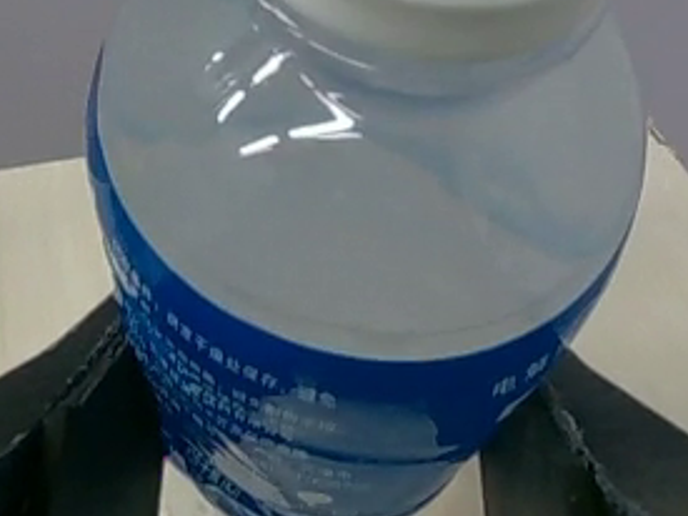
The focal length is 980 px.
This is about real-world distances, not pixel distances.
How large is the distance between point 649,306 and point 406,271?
23.3 centimetres

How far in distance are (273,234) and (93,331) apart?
5.0 centimetres

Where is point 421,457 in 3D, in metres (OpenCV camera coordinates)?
(0.008, 0.020, 0.101)

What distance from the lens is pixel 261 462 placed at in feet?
0.345

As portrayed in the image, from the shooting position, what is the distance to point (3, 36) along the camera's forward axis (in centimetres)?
40.4

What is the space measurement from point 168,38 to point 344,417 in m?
0.036

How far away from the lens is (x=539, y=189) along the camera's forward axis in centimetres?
7.9

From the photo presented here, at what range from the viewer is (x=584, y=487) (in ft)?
0.252

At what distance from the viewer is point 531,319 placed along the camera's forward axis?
8.3 centimetres

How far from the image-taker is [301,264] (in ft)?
0.253

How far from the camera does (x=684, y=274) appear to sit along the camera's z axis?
302 millimetres

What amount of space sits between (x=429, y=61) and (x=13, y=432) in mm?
51

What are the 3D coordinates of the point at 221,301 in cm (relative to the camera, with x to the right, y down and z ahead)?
(-1.0, 0.3, 7.9)

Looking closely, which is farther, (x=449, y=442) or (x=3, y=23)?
(x=3, y=23)

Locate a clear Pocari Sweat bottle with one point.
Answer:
(379, 209)

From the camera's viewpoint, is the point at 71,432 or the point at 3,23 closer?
the point at 71,432

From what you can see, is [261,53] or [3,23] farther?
[3,23]

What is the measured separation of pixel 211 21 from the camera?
78 millimetres
